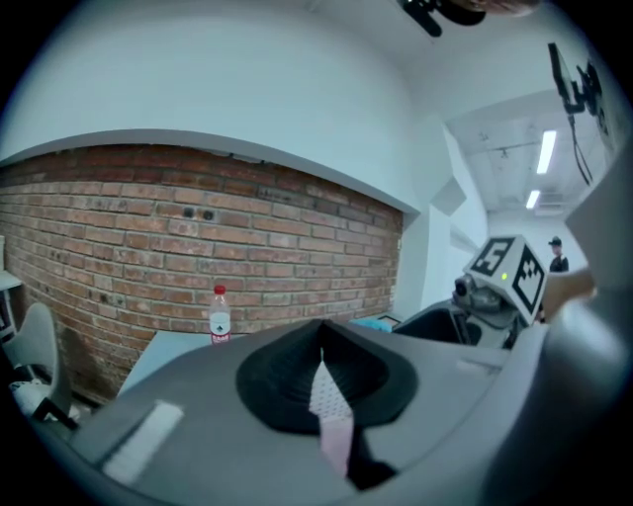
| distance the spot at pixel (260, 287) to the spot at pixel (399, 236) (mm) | 882 |
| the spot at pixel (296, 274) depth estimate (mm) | 606 |
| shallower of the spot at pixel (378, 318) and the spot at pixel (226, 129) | spot at pixel (226, 129) |
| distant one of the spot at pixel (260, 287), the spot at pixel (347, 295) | spot at pixel (347, 295) |
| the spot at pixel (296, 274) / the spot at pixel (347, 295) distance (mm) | 305 |
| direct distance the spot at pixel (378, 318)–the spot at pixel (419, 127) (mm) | 1328 |
